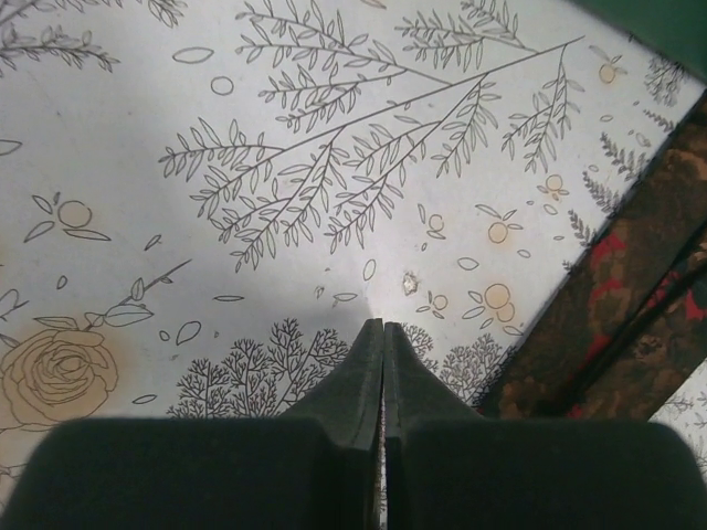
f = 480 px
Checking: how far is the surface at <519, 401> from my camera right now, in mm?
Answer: Approx. 173 mm.
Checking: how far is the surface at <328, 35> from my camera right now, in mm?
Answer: Approx. 156 mm.
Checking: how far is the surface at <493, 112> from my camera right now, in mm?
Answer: Approx. 175 mm.
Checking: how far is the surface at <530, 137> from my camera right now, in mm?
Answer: Approx. 181 mm.
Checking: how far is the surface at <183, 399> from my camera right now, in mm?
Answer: Approx. 144 mm.
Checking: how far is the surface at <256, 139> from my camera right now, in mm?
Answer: Approx. 149 mm.
